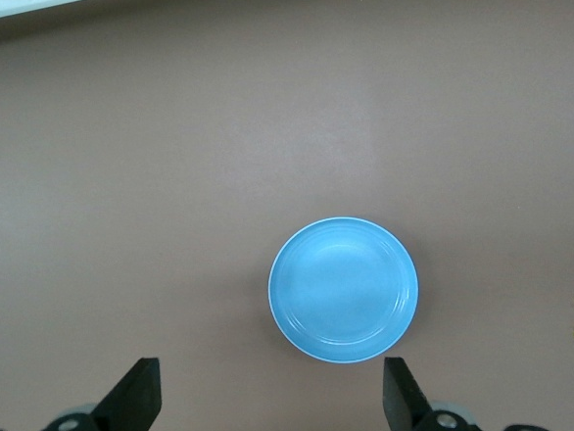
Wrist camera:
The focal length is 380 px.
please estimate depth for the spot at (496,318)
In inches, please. About 20.0 inches
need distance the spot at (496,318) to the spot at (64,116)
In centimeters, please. About 66.5 centimeters
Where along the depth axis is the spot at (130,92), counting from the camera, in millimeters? About 533 millimeters
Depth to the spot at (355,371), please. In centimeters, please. About 52.6 centimeters
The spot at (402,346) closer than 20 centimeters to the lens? No
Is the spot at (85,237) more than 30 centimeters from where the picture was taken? Yes
